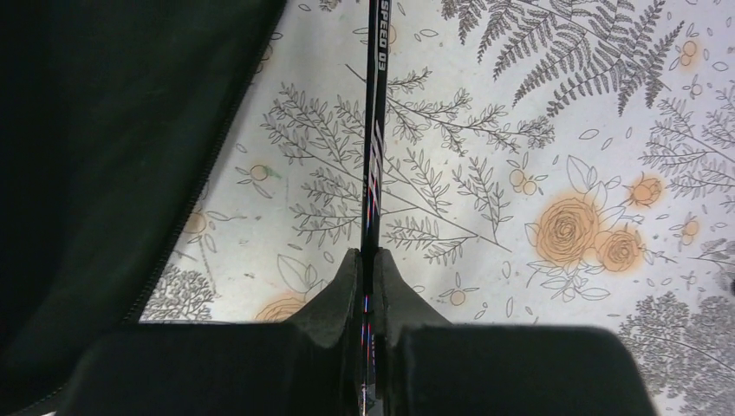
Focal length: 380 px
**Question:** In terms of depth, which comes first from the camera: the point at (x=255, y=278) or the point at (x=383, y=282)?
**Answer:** The point at (x=383, y=282).

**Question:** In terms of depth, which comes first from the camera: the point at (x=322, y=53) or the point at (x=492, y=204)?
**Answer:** The point at (x=322, y=53).

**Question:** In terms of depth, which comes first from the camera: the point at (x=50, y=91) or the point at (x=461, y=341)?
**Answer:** The point at (x=461, y=341).

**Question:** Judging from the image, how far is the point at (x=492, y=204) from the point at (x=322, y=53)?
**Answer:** About 0.122 m.

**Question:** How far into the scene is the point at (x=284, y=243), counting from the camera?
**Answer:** About 0.198 m.

